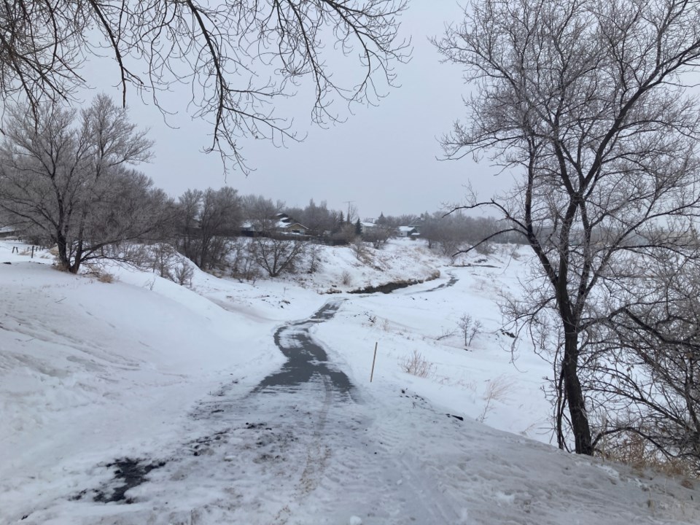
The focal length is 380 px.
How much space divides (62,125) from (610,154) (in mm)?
16772

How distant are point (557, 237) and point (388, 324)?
21.6m

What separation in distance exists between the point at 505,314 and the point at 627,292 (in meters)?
2.07

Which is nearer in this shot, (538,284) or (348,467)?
(348,467)

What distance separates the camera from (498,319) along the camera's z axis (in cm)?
3222

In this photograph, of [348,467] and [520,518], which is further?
[348,467]

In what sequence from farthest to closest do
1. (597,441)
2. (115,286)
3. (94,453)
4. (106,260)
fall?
(106,260)
(115,286)
(597,441)
(94,453)

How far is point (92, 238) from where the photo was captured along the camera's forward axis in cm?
1416

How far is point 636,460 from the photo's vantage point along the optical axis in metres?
5.15

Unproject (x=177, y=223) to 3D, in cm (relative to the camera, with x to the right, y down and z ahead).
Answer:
(-1757, -398, 3831)

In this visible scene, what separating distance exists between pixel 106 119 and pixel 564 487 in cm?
1808

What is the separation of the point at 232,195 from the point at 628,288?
48547 mm

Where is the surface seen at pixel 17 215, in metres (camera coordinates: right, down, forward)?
(-12.06, -1.70, 13.62)

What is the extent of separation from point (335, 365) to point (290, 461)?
711cm

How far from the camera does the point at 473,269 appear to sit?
65188mm

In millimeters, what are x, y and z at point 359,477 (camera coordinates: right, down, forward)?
(89, 2114, 3689)

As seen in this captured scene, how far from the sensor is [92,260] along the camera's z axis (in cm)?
1595

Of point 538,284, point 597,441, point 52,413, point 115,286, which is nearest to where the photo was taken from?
point 52,413

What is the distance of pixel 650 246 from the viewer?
571 centimetres

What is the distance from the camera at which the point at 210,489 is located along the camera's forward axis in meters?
3.18

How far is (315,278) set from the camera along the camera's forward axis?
4850 cm

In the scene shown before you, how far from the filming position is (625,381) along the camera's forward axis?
5.98 metres
